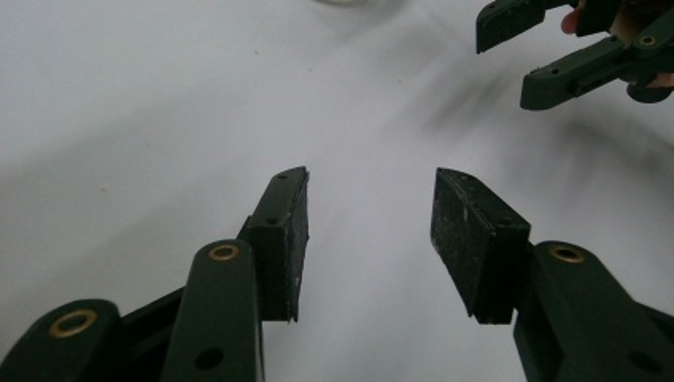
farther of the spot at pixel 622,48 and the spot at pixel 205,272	spot at pixel 622,48
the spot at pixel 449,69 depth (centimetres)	25
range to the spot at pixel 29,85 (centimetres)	15
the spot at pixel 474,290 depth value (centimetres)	8
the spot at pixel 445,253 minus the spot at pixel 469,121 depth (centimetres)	-13
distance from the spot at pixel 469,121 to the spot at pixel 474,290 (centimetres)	17
